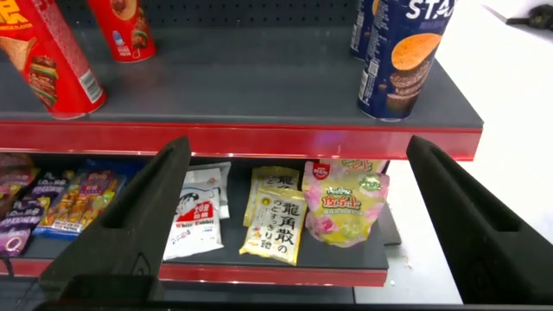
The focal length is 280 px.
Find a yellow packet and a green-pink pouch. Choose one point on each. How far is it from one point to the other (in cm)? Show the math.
Yellow packet: pixel (276, 215), depth ≈ 71.4 cm
Green-pink pouch: pixel (346, 207), depth ≈ 61.5 cm
Offset across the image ≈ 15.5 cm
Depth offset = 71.4 - 61.5 = 9.9 cm
Straight-line distance = √(offset across the image² + depth offset²) = √(15.5² + 9.9²) = 18.4 cm
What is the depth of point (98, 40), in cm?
52.2
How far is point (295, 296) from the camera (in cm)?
100.1
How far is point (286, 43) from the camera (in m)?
0.490
